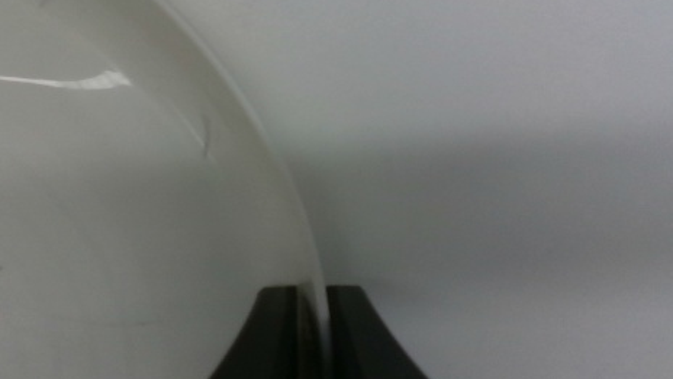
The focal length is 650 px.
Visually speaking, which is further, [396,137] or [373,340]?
[396,137]

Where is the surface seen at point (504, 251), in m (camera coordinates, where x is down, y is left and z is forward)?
(0.011, -0.030, 0.122)

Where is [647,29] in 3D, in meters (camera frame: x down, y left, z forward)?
(-0.027, -0.053, 0.117)

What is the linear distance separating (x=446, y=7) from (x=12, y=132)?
0.260 feet

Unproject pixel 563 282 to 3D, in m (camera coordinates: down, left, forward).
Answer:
(0.017, -0.041, 0.124)

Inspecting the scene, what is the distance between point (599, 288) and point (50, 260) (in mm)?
100

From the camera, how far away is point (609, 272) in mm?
124

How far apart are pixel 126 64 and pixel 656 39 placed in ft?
0.30

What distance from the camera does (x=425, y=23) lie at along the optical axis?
0.12 m

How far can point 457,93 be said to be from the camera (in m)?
0.12

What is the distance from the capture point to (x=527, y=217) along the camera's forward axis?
12.1cm

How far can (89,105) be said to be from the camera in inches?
4.41

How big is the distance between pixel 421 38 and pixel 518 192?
0.106 feet

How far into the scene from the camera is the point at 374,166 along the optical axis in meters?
0.12

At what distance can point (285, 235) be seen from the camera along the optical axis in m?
0.12

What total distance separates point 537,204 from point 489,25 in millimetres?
33

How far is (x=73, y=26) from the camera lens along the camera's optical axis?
0.11 meters

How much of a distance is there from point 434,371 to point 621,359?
34 mm

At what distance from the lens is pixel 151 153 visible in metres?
0.11

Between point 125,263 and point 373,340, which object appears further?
point 125,263
